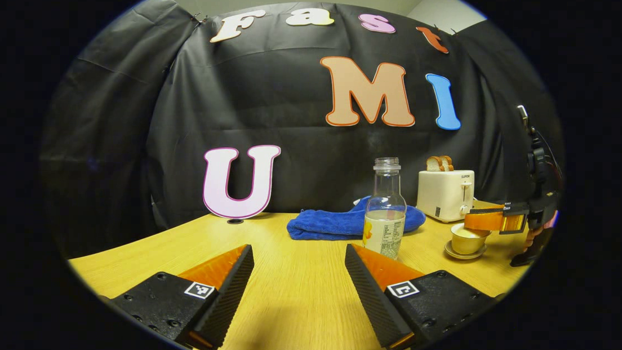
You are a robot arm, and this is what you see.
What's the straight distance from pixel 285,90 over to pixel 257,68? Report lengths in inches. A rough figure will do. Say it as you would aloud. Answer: seven inches
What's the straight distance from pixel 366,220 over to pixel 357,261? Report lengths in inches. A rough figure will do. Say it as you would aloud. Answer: five inches
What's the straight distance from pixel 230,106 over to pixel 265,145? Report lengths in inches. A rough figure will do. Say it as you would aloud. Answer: ten inches
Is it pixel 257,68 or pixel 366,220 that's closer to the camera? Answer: pixel 366,220
